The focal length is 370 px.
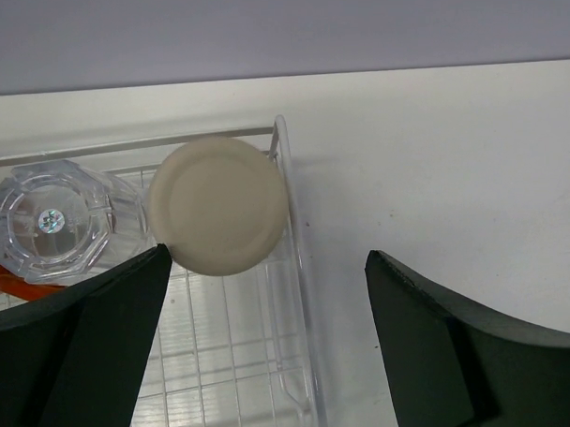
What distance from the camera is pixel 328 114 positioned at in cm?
35.6

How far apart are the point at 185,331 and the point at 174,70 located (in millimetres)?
232

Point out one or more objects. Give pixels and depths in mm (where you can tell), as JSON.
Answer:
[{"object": "clear tumbler", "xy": [49, 220]}, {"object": "dish rack", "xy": [297, 267], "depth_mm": 335}, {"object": "beige cup", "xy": [217, 206], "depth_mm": 158}]

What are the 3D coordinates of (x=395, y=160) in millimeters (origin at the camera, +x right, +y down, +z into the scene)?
(107, -52, 358)

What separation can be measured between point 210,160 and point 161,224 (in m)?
0.034

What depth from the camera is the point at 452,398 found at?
0.076 meters

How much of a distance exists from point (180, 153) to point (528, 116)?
37.6 cm

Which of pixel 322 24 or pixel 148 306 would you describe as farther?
pixel 322 24

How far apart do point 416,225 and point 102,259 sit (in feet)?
0.893

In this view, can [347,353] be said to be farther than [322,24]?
Yes

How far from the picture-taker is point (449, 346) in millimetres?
78

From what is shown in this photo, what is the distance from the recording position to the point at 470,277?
351 millimetres

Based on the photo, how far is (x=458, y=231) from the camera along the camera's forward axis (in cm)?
35.5

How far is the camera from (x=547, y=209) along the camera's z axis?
0.367m

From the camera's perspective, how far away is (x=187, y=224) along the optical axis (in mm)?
156

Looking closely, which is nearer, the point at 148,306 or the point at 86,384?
the point at 86,384

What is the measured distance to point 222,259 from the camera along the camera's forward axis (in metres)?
0.158

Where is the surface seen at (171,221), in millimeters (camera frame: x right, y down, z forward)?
(-49, 3, 156)
